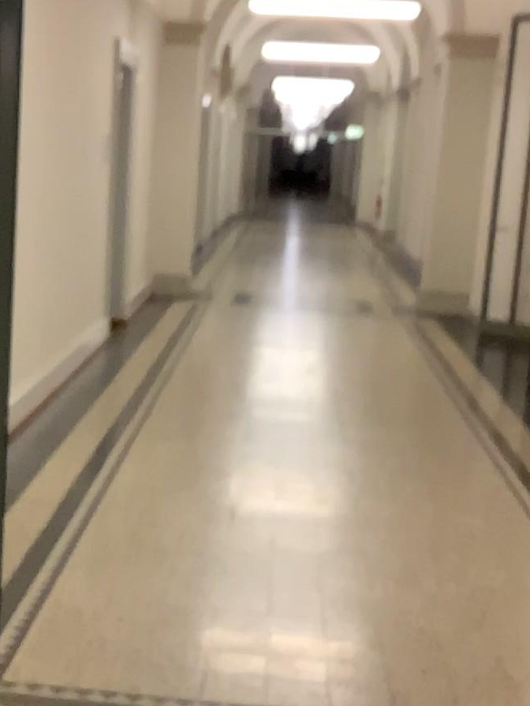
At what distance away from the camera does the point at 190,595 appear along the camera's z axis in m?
4.77

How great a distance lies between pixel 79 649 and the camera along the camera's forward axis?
167 inches

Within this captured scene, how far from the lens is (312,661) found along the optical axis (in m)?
4.32

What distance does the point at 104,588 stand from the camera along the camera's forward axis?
4.77m
